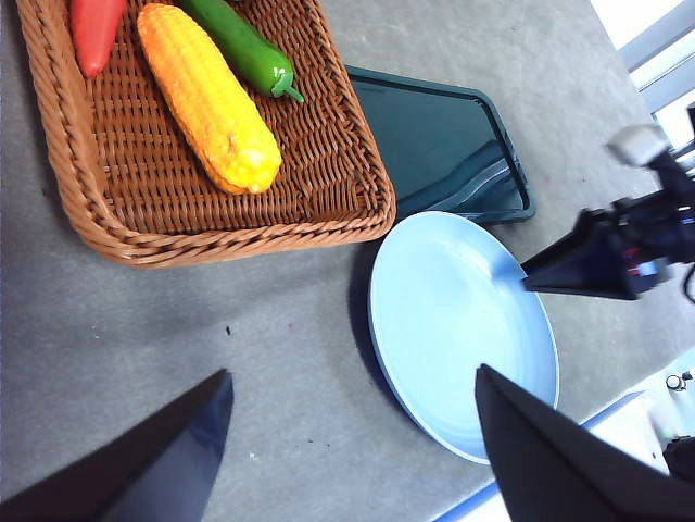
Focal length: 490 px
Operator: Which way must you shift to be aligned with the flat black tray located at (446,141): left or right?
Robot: The flat black tray located at (446,141)? right.
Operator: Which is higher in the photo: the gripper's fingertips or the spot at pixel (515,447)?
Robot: The gripper's fingertips are higher in the photo.
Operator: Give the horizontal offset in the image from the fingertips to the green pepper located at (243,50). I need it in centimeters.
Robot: From here, 7.9 centimeters to the left.
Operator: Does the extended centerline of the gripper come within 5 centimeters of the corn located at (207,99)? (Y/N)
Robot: N
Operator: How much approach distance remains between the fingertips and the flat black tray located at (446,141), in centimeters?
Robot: Close to 41.8 centimeters.
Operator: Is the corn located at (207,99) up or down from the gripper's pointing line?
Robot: It's up.
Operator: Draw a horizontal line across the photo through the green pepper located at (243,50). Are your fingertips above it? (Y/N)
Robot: N.
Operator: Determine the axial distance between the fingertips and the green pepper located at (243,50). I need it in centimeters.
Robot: 27.2 centimeters ahead.
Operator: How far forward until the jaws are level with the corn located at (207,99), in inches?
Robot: That'd be 7.9 inches.
